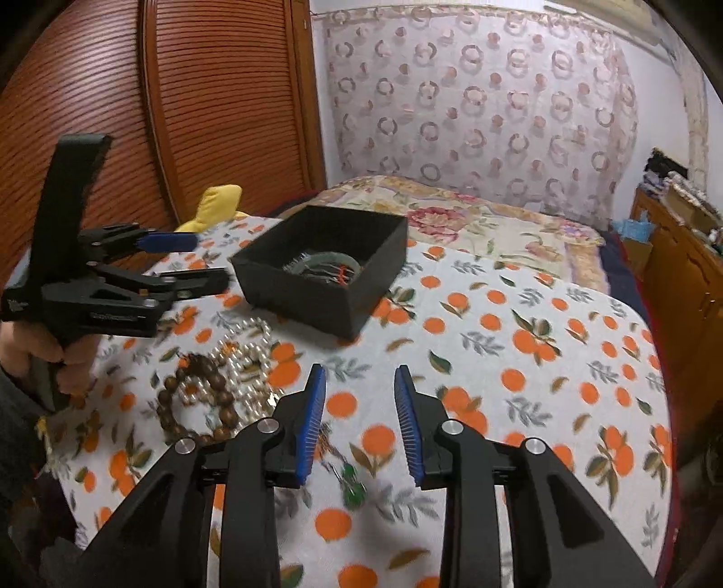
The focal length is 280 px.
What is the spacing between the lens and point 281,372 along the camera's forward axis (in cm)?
20.8

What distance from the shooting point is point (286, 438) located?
0.07 m

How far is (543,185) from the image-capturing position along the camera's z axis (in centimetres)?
151.7

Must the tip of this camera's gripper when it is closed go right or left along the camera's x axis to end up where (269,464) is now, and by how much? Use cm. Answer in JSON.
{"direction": "left", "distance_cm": 2.5}

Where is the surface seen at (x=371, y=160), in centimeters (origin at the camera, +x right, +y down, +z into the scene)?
(9.2, -116.4, 203.5)

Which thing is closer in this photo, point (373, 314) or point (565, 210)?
point (373, 314)

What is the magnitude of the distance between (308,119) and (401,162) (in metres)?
0.98

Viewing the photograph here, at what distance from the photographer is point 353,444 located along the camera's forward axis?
6.32 inches

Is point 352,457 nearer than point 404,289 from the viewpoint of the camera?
Yes

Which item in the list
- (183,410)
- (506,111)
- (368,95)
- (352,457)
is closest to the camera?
(352,457)

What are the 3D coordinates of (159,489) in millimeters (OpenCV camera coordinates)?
(-51, 47, 45)

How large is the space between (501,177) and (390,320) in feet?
6.40

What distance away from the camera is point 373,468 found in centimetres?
14.7

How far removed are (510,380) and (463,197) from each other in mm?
1266

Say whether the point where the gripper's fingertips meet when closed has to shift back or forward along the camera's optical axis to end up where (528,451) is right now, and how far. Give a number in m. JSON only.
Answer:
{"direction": "back", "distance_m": 0.068}

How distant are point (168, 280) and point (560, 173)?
2145 mm

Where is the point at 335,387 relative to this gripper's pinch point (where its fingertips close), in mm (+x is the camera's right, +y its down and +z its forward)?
(-19, 23, 65)

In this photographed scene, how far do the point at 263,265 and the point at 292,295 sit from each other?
3.5 centimetres

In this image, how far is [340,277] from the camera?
26.9cm

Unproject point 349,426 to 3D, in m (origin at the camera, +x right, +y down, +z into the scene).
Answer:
(-0.007, 0.079, 0.170)

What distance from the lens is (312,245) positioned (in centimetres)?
33.8

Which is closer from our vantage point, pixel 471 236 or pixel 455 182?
pixel 471 236

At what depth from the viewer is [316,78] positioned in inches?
63.97

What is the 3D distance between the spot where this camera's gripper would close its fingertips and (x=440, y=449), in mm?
62

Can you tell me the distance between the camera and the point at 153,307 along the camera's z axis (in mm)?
111

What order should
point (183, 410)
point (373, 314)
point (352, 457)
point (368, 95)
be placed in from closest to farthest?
point (352, 457)
point (183, 410)
point (373, 314)
point (368, 95)

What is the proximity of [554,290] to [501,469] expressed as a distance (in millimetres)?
272
